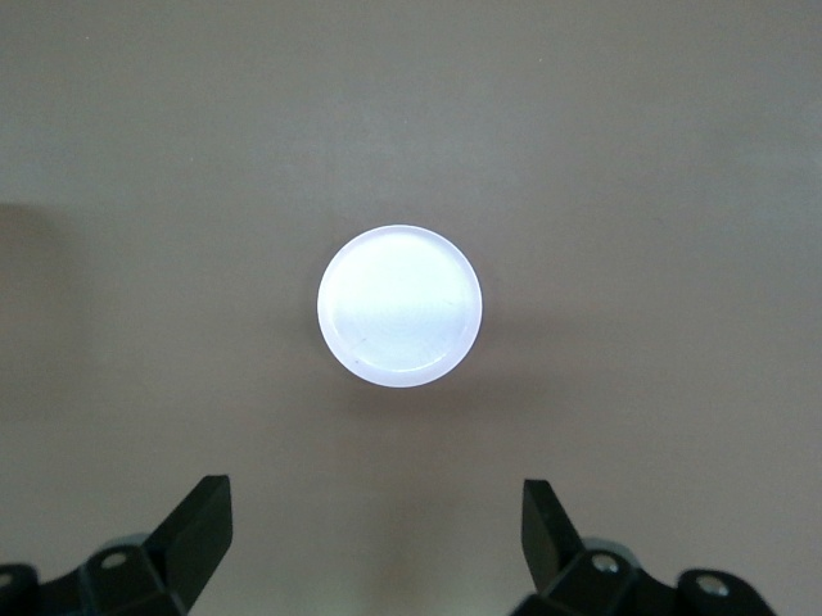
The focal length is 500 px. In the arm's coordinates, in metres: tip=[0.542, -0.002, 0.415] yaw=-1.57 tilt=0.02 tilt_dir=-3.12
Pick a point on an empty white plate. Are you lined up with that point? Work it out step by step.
Empty white plate: pixel (398, 308)
Spot straight below the gripper: (401, 314)
Error right in the picture ≈ -0.003 m
Error up in the picture ≈ 0.007 m
Picture right, in the arm's axes = (cos(yaw), sin(yaw)) = (cos(-1.57), sin(-1.57)) = (0.001, -1.000)
Picture up, in the arm's axes = (-sin(yaw), cos(yaw)) = (1.000, 0.001)
Move = error right × picture right + error up × picture up = -0.003 × (0.001, -1.000) + 0.007 × (1.000, 0.001) = (0.007, 0.003) m
Goal = tip + move = (0.542, -0.002) + (0.007, 0.003) = (0.549, 0.001) m
Length of the move = √(0.007² + 0.003²) = 0.008 m
Lined up (within 0.02 m)? 0.008 < 0.02, so yes
